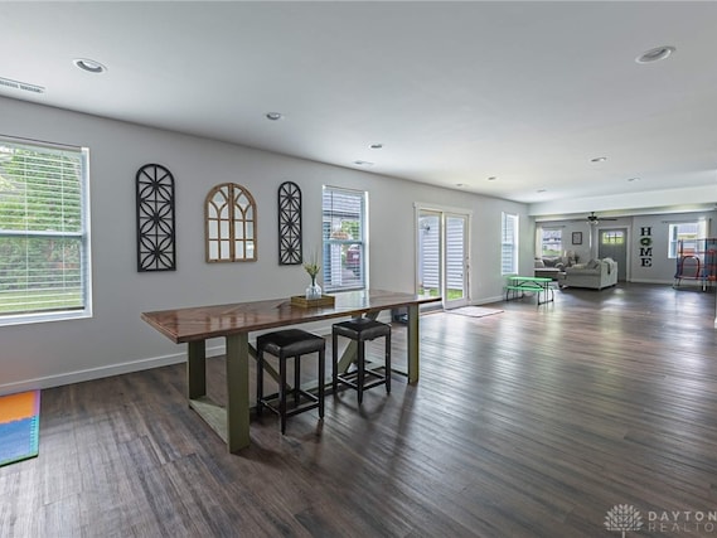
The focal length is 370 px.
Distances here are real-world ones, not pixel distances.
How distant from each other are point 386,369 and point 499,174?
439 centimetres

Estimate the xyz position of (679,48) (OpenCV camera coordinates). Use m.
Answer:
(1.97, -1.36, 2.39)

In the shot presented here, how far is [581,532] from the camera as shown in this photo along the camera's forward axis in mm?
1658

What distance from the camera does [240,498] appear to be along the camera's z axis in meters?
1.84

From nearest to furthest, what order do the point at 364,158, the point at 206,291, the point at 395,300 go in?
the point at 395,300 → the point at 206,291 → the point at 364,158

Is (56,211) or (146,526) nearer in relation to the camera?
(146,526)

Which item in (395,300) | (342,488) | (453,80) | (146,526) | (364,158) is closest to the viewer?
(146,526)

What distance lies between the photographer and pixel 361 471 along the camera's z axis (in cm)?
207

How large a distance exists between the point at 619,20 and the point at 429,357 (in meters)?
3.29

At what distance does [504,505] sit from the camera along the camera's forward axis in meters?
1.82

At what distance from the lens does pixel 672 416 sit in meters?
2.79

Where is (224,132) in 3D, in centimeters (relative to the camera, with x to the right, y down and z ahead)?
(-141, -143, 387)

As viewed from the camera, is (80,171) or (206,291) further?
(206,291)

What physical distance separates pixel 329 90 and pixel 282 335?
1.92m

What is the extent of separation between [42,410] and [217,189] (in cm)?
256

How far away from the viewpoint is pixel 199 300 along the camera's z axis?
4084 millimetres

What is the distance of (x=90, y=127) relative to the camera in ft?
10.9

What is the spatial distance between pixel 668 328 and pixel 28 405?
7.88 m

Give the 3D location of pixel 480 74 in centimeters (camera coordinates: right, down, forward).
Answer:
(87, -139, 271)

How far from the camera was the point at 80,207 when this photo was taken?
335cm

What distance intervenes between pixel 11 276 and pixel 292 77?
9.45 feet

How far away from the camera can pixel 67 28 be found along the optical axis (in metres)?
2.02

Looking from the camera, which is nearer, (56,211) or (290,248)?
(56,211)
